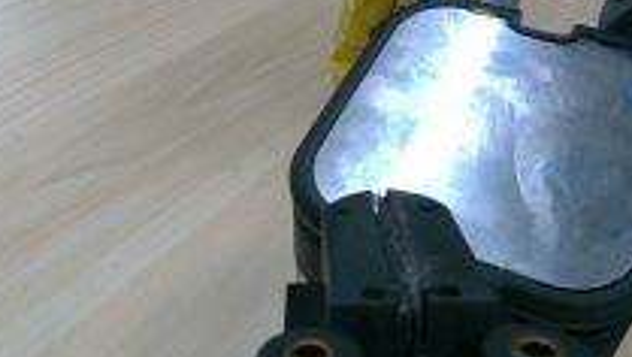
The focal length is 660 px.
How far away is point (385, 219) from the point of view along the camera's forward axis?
0.350 ft

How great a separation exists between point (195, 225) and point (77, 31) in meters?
0.186

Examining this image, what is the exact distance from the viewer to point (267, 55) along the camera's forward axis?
1.215ft

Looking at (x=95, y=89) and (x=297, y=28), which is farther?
(x=297, y=28)

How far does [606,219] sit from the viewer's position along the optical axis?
5.29 inches

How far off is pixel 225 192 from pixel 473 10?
0.439 ft

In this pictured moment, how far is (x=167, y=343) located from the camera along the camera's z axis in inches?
8.41

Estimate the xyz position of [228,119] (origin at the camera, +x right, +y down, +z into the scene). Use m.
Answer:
(-0.042, -0.028, 0.318)

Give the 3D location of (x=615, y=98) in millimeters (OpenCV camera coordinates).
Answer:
(74, -20, 160)

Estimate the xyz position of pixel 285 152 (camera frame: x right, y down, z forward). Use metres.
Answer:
(-0.013, -0.011, 0.298)

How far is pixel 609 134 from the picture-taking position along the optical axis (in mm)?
152

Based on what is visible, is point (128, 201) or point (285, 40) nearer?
point (128, 201)

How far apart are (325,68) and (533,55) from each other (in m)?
0.201

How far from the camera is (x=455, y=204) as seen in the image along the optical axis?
12.7 cm

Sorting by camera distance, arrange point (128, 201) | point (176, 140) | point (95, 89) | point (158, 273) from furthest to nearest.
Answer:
point (95, 89), point (176, 140), point (128, 201), point (158, 273)

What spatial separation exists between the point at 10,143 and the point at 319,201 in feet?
0.701

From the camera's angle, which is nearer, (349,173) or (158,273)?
(349,173)

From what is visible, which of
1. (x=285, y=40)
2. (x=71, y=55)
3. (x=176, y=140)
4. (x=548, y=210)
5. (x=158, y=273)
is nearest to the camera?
(x=548, y=210)

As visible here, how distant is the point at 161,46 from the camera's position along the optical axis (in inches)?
14.69

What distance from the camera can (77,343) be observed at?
0.693 feet

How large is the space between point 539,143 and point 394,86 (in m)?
0.038

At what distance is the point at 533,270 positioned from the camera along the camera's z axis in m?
0.109

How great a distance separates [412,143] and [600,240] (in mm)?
44
